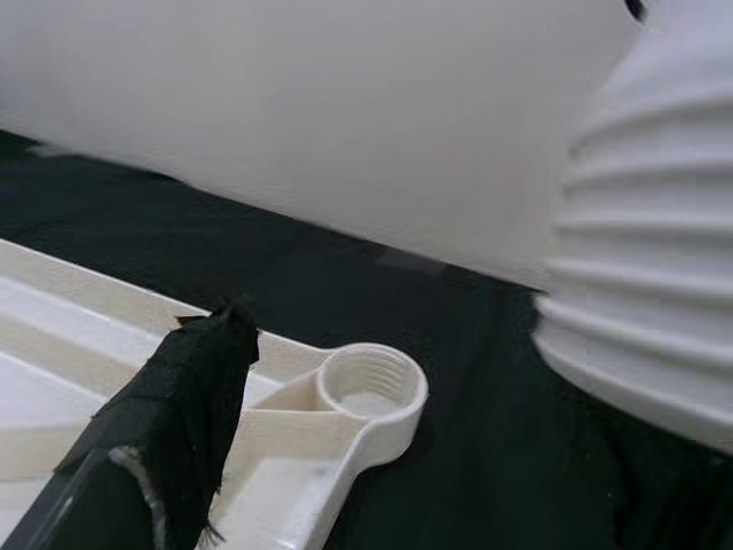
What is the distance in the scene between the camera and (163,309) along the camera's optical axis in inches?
10.43

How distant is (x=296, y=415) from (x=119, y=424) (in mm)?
151

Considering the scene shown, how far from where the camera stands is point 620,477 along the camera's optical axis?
6.9 cm

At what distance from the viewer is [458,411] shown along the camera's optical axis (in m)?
0.26

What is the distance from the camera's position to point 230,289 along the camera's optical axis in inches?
13.72

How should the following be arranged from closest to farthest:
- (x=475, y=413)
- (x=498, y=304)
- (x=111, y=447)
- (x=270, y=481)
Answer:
(x=111, y=447) < (x=270, y=481) < (x=475, y=413) < (x=498, y=304)

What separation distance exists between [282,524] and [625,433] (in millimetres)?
151

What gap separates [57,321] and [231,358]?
23.7 centimetres

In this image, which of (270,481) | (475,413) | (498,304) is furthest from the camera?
(498,304)

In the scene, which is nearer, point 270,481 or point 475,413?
point 270,481

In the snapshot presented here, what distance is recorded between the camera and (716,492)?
5.9 centimetres

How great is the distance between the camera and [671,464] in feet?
0.21

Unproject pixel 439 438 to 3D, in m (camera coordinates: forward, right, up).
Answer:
(0.243, 0.039, -0.085)

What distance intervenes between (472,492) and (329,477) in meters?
0.07

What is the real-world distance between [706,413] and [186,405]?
2.82 inches

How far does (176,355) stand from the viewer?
0.07m

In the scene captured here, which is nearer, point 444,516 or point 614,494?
point 614,494

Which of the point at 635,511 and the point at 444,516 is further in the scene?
the point at 444,516

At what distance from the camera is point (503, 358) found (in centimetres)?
30.5

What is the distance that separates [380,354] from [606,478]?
170 millimetres

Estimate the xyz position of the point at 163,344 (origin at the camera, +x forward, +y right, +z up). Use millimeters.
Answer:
(79, -34, -12)

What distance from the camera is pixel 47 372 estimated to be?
0.24 m

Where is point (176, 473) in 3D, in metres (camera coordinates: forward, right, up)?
(0.066, -0.026, -0.028)
